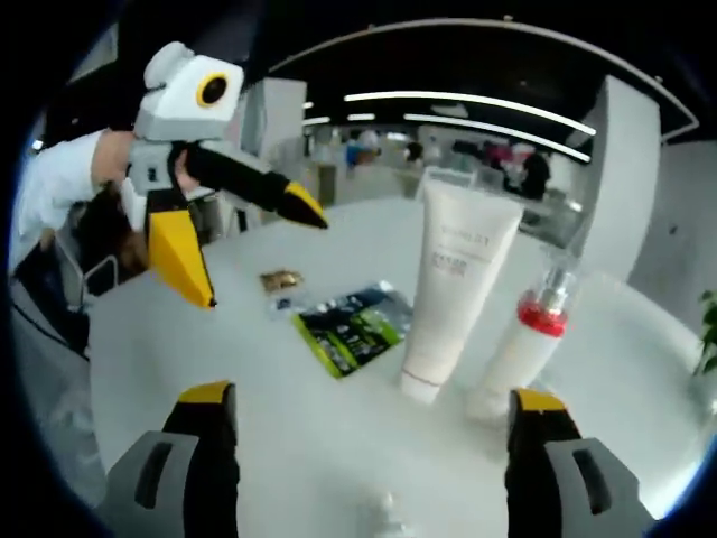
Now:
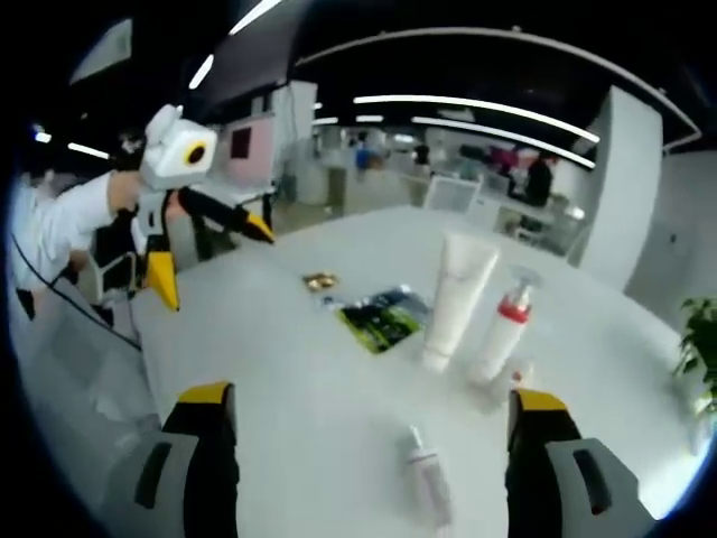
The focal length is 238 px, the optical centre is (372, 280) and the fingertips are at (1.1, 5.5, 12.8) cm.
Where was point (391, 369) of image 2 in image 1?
[359, 400]
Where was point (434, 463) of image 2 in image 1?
out of view
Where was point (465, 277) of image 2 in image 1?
[465, 259]
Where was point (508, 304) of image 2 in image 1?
[533, 305]
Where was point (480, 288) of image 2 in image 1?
[488, 275]
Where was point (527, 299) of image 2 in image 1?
[562, 298]
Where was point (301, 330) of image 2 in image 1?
[247, 342]
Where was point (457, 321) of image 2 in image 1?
[454, 327]
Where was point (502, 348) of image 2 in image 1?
[522, 372]
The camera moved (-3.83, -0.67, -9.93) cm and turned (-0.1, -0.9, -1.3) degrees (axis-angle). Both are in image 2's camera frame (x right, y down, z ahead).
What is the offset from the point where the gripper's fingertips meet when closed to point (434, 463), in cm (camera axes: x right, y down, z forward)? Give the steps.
Match in image 1: out of view, so can't triangulate
Depth by eye ≈ 17.0 cm
Right of the camera ≈ 5.8 cm
Down from the camera ≈ 17.2 cm
From the fingertips = (right, down, depth) - fingertips = (5.8, 17.2, 17.0) - (1.1, 5.5, 12.8) = (4.7, 11.7, 4.2) cm
If I closed now, would that point be between the fingertips? no
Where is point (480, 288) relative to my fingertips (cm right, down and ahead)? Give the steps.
Match in image 1: (488, 275)
Lens distortion: too large to triangulate
Depth by eye ≈ 23.5 cm
Right of the camera ≈ 11.4 cm
Down from the camera ≈ 0.8 cm
From the fingertips = (right, down, depth) - fingertips = (11.4, 0.8, 23.5) - (1.1, 5.5, 12.8) = (10.3, -4.7, 10.7) cm
If I closed now, would that point be between the fingertips? no
